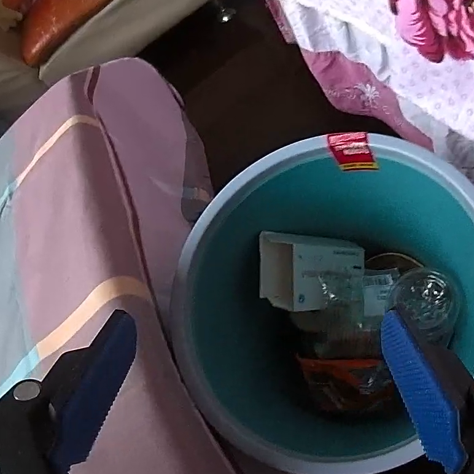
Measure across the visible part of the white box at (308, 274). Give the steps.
True size: about 6.7 cm
Edges: (305, 310), (313, 237)
Size in pixels = sqrt((313 - 305)^2 + (310 - 237)^2) = 73 px
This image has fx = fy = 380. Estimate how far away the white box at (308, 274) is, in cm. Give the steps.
Depth = focal length * true size / size in pixels = 380 * 6.7 / 73 = 34.9 cm
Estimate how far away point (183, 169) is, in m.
0.501
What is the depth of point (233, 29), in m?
1.146
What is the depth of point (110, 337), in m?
0.098
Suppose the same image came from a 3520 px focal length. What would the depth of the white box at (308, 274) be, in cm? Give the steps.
Depth = focal length * true size / size in pixels = 3520 * 6.7 / 73 = 323.1 cm
